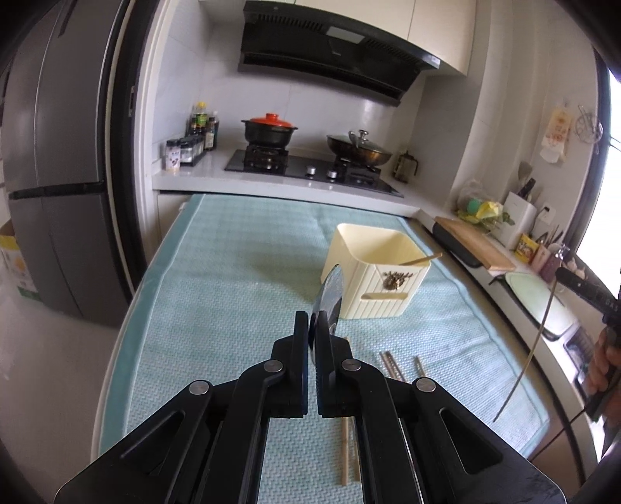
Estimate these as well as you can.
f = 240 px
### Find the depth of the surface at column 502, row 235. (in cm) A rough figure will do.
86 cm

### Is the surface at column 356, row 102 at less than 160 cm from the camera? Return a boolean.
True

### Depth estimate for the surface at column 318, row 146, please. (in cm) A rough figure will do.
126 cm

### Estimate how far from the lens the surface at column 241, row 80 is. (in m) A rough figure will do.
0.96 m

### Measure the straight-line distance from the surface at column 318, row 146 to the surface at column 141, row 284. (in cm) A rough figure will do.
117 cm

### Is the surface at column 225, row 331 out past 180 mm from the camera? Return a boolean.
True

